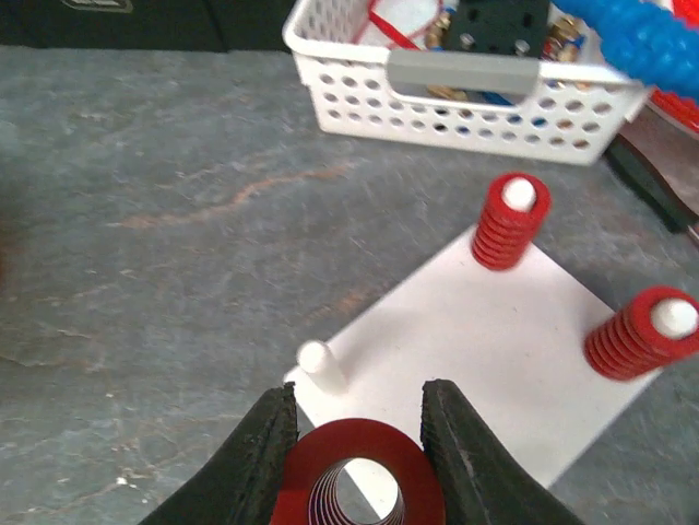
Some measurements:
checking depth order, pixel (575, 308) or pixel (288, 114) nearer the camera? pixel (575, 308)
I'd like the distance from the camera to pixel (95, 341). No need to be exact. 26 centimeters
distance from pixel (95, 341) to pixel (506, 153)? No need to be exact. 29 centimeters
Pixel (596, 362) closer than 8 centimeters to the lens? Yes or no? no
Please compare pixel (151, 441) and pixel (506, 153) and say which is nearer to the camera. pixel (151, 441)
